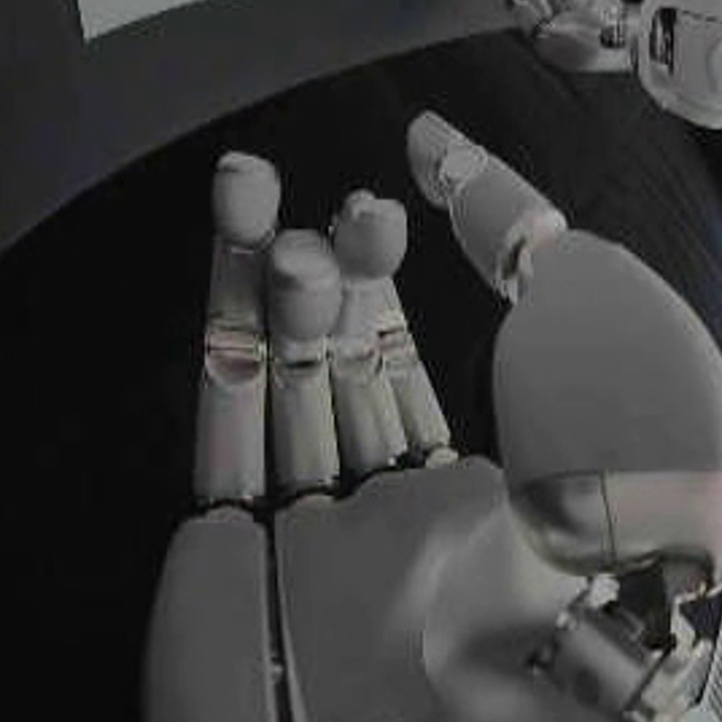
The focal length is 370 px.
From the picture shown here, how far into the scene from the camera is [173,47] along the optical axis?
195 mm

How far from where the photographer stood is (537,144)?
102.0 centimetres

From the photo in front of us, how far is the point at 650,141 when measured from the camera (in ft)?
3.94

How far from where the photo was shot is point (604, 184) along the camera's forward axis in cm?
110.9

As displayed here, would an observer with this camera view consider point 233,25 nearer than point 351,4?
Yes

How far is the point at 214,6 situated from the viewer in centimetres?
18.8

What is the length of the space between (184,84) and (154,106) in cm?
2.5

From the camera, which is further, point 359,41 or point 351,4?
point 359,41

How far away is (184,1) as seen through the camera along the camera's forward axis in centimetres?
16.4

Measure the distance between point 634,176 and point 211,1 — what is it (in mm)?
1650

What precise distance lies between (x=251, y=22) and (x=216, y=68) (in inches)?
1.54

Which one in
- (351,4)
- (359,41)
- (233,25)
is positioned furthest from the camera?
(359,41)

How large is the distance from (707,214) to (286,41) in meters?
2.32

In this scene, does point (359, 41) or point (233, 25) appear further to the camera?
point (359, 41)

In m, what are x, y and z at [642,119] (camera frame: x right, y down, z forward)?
(1.289, -0.862, 1.181)

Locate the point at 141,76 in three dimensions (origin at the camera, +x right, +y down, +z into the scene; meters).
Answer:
(-0.157, -0.136, 0.196)

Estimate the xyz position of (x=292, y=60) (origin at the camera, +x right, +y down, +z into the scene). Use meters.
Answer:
(-0.073, -0.208, 0.283)

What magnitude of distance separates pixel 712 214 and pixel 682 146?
1.411 ft

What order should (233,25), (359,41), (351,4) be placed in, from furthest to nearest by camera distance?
(359,41)
(351,4)
(233,25)

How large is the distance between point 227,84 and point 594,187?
1324 mm

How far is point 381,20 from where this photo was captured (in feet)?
0.99

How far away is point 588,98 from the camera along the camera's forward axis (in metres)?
1.08

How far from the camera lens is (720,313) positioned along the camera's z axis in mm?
1404
